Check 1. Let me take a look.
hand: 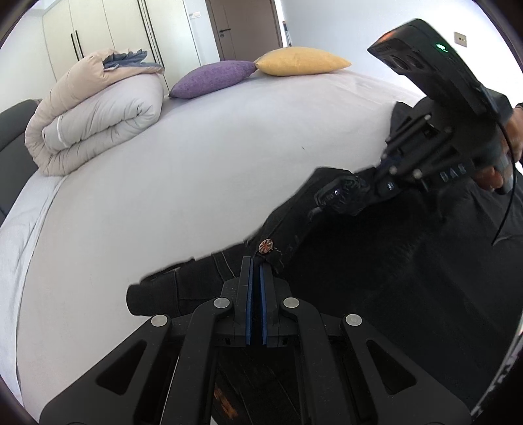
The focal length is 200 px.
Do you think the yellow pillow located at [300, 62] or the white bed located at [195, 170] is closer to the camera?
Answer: the white bed
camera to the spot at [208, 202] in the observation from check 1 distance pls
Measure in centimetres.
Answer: 33.0 cm
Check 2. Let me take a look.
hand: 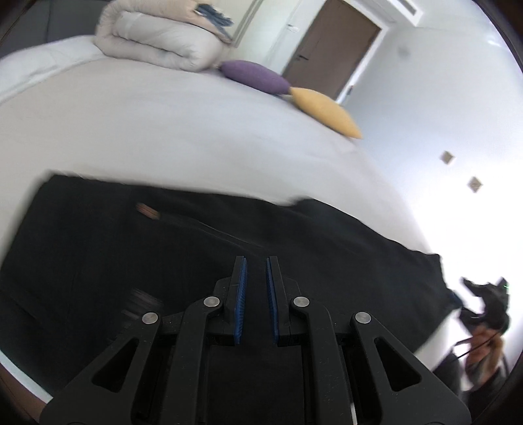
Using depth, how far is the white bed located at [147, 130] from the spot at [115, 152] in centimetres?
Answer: 9.9 cm
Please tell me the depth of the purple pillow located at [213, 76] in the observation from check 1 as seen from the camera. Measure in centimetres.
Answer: 77.8 cm
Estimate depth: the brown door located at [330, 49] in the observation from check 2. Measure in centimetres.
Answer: 227.9 cm
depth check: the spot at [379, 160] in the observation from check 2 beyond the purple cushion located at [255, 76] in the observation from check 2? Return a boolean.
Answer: true
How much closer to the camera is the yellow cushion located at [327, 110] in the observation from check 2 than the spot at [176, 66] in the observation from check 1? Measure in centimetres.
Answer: 112.8 cm
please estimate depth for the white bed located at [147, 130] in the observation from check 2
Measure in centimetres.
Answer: 33.0 cm
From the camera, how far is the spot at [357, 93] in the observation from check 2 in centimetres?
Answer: 255.2 cm
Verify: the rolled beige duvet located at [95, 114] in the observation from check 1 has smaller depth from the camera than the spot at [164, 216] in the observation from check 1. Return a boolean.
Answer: false
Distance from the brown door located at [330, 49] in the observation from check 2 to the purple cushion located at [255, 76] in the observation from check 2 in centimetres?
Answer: 259.4 cm
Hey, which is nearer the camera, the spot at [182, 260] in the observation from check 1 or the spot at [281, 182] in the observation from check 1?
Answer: the spot at [182, 260] in the observation from check 1
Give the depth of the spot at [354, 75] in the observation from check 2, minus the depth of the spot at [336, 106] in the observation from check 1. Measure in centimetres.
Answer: 210.1 cm
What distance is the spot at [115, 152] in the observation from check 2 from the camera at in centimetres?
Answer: 25.6 cm
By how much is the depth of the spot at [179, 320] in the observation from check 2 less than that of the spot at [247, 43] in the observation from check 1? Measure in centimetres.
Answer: 225.5 cm
